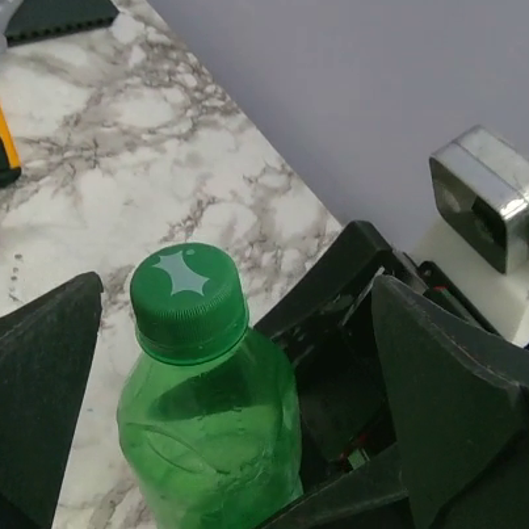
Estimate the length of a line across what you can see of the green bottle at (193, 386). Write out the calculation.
Real size ≈ 5.5 cm
Endpoints: (126, 388), (295, 384)
Apparent size = sqrt((295 - 126)^2 + (388 - 384)^2) = 169 px
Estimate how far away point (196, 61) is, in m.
0.680
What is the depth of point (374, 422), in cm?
21.9
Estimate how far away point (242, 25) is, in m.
0.675
